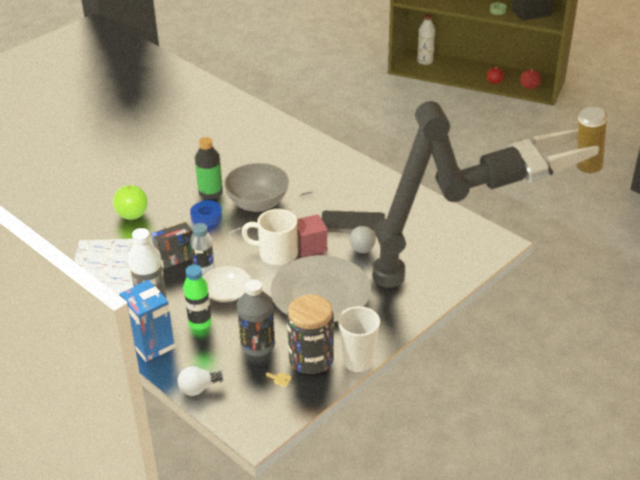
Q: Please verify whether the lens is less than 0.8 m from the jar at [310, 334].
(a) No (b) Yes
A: a
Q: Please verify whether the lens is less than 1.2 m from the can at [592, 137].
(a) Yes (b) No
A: b
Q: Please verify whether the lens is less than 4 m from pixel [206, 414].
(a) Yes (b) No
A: a
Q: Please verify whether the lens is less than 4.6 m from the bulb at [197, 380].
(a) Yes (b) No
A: a
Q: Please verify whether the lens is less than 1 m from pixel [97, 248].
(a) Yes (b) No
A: b
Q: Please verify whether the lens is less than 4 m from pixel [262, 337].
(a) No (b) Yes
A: b
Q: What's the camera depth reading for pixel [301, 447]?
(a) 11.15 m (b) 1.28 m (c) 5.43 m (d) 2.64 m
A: d
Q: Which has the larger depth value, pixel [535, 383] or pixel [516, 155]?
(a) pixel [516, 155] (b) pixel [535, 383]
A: b
